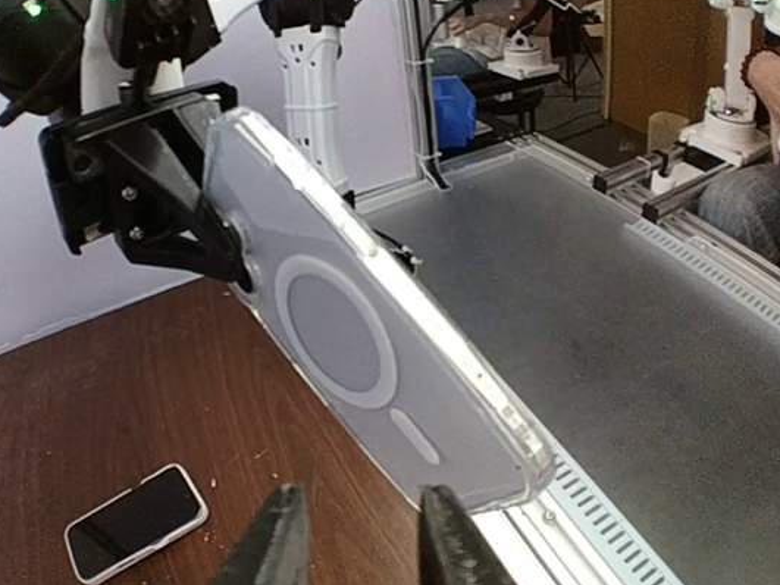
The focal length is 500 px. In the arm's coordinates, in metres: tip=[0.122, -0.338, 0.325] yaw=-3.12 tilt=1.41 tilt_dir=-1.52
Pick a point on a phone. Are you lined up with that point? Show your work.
Phone: at (160, 509)
Spot straight below the gripper: below the picture
Error right in the picture ≈ -0.251 m
Error up in the picture ≈ 0.150 m
Picture right, in the arm's axes = (cos(yaw), sin(yaw)) = (cos(-3.12), sin(-3.12)) = (-1.000, -0.022)
Picture up, in the arm's axes = (-sin(yaw), cos(yaw)) = (0.022, -1.000)
Move = error right × picture right + error up × picture up = -0.251 × (-1.000, -0.022) + 0.150 × (0.022, -1.000) = (0.254, -0.144) m
Target = tip + move = (0.122, -0.338) + (0.254, -0.144) = (0.376, -0.482) m
Length of the move = √(0.254² + (-0.144)²) = 0.292 m
Lined up (within 0.02 m)? 0.292 ≥ 0.02, so no
